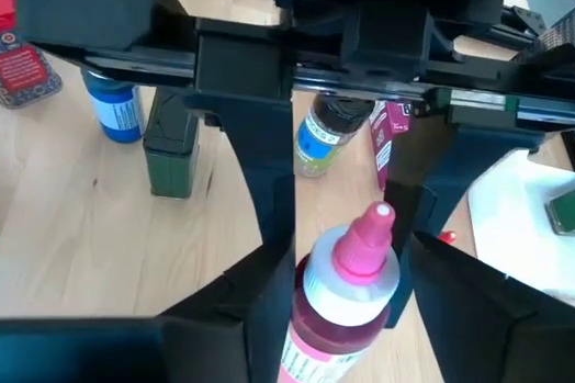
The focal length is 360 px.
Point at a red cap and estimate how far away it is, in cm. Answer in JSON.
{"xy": [362, 246], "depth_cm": 9.3}
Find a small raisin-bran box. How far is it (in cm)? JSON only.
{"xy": [389, 117], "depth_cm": 36.4}
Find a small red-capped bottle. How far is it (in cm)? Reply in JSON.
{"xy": [348, 273], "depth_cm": 9.7}
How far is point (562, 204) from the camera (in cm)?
41.3
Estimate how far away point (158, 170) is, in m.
0.256
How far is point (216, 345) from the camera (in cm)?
4.6
